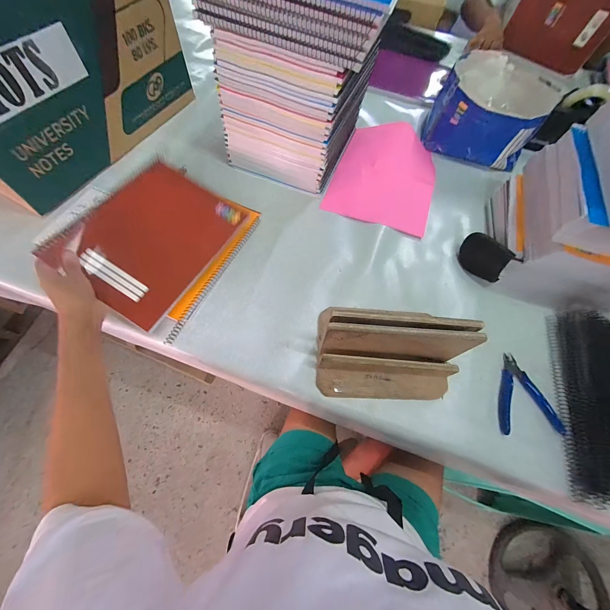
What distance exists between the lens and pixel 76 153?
1.600ft

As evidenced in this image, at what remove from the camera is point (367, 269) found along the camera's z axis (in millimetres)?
502

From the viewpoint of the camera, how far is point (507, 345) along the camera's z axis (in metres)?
0.449

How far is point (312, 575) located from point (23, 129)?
665 mm

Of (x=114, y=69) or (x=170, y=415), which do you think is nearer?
(x=114, y=69)

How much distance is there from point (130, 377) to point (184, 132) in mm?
939

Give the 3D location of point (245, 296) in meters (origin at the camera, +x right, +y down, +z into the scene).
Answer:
(-0.100, -0.014, 0.468)

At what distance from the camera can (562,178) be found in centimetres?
41.5

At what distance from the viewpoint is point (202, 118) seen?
62.5cm

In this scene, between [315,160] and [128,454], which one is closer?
[315,160]

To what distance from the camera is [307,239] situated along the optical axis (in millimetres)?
523

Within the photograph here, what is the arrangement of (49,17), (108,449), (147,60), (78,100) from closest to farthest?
(108,449)
(49,17)
(78,100)
(147,60)

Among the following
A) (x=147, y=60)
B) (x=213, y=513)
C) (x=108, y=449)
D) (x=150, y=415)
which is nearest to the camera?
(x=108, y=449)

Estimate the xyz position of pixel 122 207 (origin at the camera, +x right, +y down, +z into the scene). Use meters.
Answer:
(-0.314, -0.168, 0.477)

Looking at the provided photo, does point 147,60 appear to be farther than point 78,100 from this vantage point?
Yes

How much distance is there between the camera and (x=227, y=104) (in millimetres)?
473

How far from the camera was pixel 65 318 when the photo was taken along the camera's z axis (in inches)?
13.51

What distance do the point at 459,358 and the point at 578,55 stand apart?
3.087 ft

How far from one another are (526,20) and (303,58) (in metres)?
0.803

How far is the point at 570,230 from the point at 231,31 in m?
0.546

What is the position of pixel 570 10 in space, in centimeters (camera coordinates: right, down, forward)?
(65.6, -72.6, 68.2)

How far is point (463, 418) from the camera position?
1.343 feet

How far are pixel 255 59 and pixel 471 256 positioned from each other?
475 millimetres
